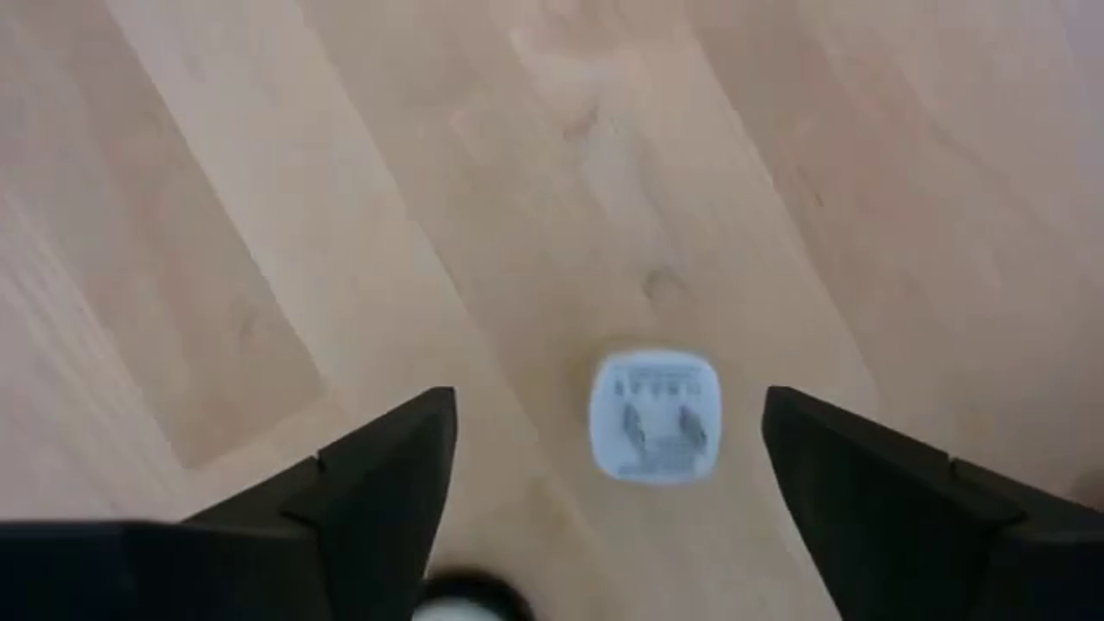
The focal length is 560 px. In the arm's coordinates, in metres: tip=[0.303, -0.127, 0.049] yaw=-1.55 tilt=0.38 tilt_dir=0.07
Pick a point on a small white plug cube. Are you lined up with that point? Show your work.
Small white plug cube: pixel (652, 414)
Going straight down, the gripper lands at: (597, 388)
Offset right in the picture ~ 0.015 m
Offset up in the picture ~ -0.006 m
Picture right, in the arm's axes = (cos(yaw), sin(yaw)) = (cos(-1.55), sin(-1.55)) = (0.021, -1.000)
Picture up, in the arm's axes = (-sin(yaw), cos(yaw)) = (1.000, 0.021)
Move = offset right * picture right + offset up * picture up = 0.015 * (0.021, -1.000) + (-0.006) * (1.000, 0.021) = (-0.006, -0.015) m
Target = tip + move = (0.303, -0.127) + (-0.006, -0.015) = (0.297, -0.142) m
Distance to move = sqrt((-0.006)**2 + (-0.015)**2) = 0.016 m
Lined up (within 0.02 m)? 0.016 < 0.02, so yes
